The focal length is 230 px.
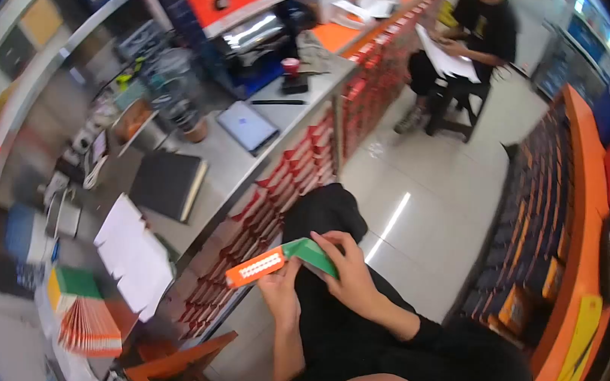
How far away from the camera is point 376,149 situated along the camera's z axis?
136.3 cm

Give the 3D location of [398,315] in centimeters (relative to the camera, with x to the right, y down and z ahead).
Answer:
(15.6, 20.7, 32.1)

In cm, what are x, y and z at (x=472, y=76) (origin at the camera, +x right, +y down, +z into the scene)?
(76.2, -52.1, 75.4)

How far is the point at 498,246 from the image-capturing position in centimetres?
80.0

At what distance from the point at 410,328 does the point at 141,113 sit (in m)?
0.82

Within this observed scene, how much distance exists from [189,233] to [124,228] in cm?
20.1

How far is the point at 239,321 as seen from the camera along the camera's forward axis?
1.07 meters

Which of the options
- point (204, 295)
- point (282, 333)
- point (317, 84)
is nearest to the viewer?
point (282, 333)

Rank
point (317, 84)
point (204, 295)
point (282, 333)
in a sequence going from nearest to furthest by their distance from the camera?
point (282, 333), point (317, 84), point (204, 295)

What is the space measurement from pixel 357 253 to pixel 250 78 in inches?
17.52

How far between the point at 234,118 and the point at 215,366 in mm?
1333

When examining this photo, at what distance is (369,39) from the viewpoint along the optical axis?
2.252 feet

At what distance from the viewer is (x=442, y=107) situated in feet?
4.04

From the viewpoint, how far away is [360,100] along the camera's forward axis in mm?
898

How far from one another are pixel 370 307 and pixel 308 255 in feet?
0.44

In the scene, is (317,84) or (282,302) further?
(317,84)

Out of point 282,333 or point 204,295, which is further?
point 204,295

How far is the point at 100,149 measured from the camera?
1.883 ft

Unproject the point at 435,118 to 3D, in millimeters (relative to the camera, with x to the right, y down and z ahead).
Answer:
(838, -466, 1265)

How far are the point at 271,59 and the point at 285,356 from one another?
0.63 m

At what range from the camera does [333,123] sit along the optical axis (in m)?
0.80

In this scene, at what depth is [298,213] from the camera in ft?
1.89
